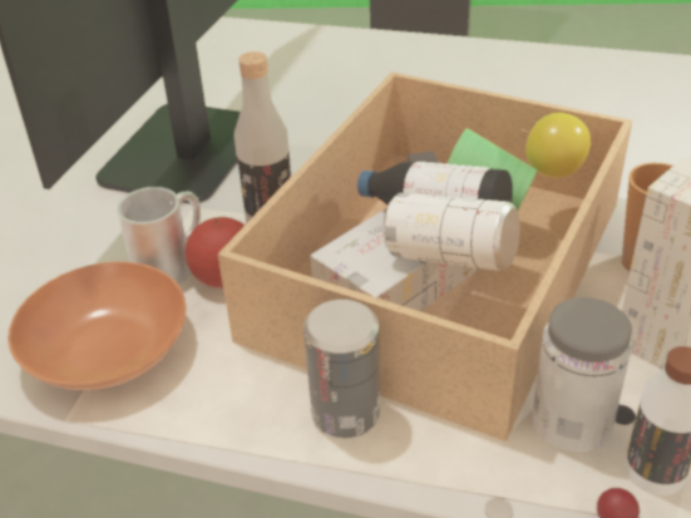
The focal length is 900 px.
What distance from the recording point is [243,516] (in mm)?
1607

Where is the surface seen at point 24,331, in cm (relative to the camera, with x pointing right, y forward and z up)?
(-33.3, 92.1, -7.6)

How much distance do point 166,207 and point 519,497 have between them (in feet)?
1.63

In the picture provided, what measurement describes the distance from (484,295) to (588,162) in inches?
8.92

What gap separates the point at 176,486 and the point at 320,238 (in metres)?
0.80

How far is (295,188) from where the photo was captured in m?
0.96

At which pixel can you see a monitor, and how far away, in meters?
(113, 11), 0.999 meters

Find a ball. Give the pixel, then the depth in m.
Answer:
(617, 508), 0.738 m

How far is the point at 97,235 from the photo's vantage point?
1.10 metres

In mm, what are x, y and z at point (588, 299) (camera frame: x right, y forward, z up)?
(210, 783, -35)

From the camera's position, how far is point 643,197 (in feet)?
3.06

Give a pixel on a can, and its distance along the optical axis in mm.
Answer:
[452,231], 860 mm

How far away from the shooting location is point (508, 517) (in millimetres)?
770

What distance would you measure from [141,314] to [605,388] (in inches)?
19.25

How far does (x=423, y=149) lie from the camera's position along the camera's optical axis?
1.18 meters

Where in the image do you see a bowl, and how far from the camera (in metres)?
[97,325], 0.963 metres

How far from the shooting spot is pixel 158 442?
846 mm

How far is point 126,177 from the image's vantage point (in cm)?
117.3

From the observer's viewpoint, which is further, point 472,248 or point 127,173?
point 127,173

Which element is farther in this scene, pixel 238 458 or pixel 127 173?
pixel 127 173
